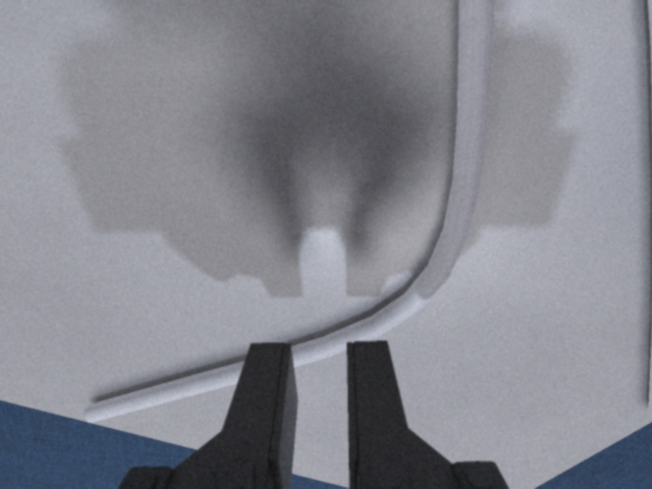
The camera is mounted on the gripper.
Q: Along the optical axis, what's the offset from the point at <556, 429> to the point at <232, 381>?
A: Just about -2.5 centimetres.
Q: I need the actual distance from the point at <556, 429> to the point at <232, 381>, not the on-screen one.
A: Roughly 12.7 centimetres in a straight line.
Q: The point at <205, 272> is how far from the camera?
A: Around 12.8 centimetres.
